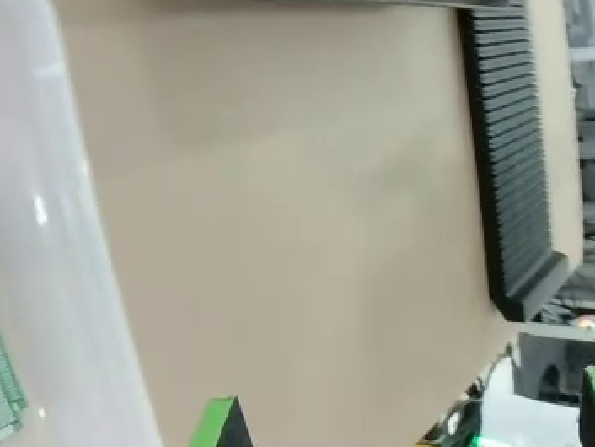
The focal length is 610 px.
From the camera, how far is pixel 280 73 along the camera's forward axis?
1.550 feet

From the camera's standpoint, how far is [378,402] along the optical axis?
588mm

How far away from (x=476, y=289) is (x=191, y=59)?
0.472 meters

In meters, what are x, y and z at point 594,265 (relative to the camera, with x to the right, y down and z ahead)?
(1.339, 0.192, 2.541)

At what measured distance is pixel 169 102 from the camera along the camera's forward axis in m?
0.399

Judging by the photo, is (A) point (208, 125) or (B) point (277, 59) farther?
(B) point (277, 59)

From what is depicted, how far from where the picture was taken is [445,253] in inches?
26.35

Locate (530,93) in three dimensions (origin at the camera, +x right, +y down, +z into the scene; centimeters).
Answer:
(31.7, -18.0, 78.5)

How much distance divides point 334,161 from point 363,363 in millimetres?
193

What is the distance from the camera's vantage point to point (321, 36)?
0.505 meters

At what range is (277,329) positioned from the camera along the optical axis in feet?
1.579

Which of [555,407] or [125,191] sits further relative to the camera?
[555,407]

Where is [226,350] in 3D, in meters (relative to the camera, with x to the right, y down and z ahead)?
(-0.053, 0.093, 0.444)

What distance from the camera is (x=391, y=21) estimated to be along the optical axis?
0.577 meters

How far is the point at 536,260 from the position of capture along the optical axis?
813 mm

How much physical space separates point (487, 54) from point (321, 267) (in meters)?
0.356

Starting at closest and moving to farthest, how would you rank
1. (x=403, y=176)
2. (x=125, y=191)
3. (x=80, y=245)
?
(x=80, y=245) → (x=125, y=191) → (x=403, y=176)

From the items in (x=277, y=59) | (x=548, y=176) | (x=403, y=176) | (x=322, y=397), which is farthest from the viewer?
(x=548, y=176)

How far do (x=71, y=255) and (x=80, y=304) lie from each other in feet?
0.079

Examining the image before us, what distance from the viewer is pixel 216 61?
426 mm

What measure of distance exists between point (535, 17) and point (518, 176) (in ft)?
0.862

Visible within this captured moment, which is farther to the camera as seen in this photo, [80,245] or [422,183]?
[422,183]

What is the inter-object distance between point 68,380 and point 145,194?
5.14 inches
